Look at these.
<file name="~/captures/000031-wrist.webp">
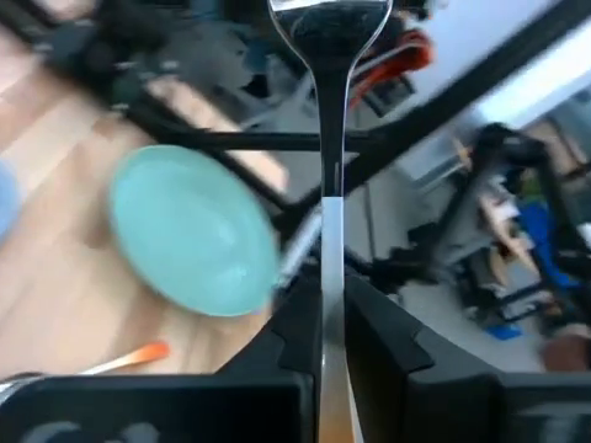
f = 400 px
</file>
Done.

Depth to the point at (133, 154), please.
approx. 0.539 metres

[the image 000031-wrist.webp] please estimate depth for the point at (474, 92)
approx. 0.510 metres

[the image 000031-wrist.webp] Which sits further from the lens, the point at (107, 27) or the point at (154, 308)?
the point at (107, 27)

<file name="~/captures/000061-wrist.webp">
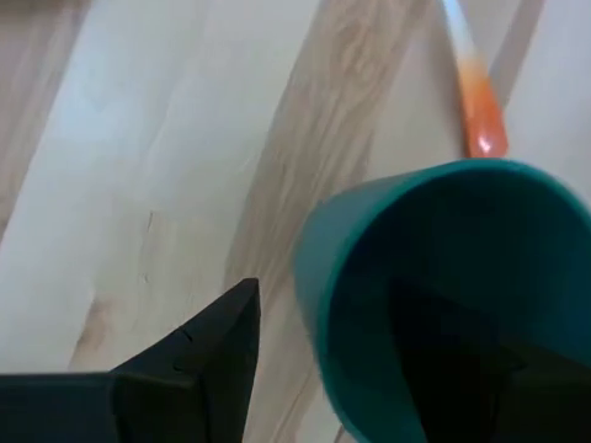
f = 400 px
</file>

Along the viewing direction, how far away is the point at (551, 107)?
approx. 0.203 metres

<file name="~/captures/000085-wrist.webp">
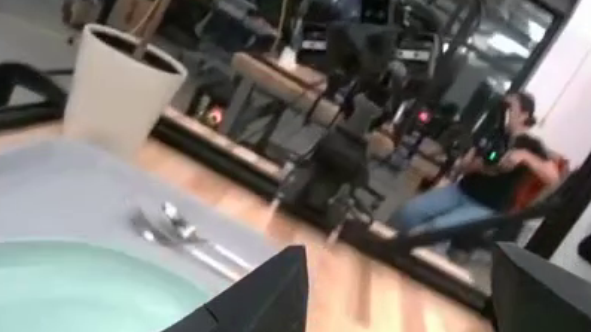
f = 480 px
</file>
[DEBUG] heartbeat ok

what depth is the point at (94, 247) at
approx. 0.484 metres

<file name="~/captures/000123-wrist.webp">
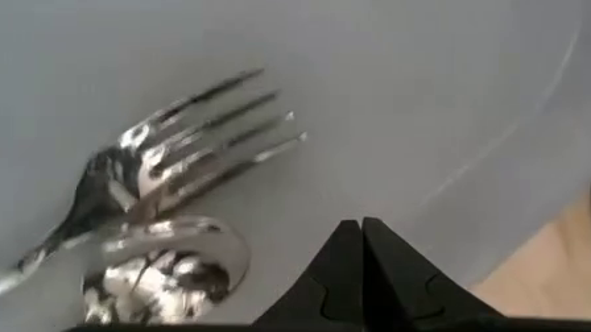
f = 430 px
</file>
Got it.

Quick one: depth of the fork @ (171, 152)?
approx. 0.135 metres

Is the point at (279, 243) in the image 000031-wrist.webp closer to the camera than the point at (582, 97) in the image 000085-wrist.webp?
yes

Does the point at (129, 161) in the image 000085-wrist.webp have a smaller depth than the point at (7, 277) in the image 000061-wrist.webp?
no

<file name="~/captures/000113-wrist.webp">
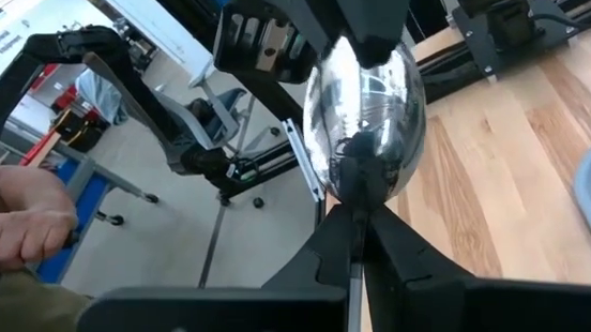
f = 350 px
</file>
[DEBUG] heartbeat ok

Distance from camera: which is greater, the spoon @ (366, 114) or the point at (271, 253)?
the point at (271, 253)

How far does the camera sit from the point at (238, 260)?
approx. 2.081 metres

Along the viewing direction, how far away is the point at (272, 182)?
approx. 2.330 metres

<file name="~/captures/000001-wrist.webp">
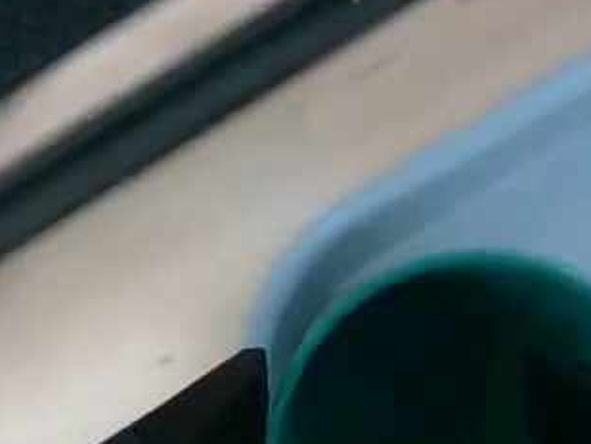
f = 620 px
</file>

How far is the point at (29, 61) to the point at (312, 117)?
approx. 0.097 metres

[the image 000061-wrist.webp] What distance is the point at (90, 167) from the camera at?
approx. 0.165 metres

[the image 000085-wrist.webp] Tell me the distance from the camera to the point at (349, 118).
approx. 0.750 metres

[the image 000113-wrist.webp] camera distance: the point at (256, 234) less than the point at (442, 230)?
no

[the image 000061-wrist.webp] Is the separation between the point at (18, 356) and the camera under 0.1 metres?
no

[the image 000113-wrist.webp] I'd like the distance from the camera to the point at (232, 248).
approx. 2.183 metres

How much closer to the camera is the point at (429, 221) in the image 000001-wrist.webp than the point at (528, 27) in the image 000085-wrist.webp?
4.194 metres

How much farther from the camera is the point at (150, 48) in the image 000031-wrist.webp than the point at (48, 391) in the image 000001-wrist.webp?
0.311 metres

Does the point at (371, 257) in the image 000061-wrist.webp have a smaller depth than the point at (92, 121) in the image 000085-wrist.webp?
yes

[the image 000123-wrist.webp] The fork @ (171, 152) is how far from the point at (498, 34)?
approx. 0.122 metres

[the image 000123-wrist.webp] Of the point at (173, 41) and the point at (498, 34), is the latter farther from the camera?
yes

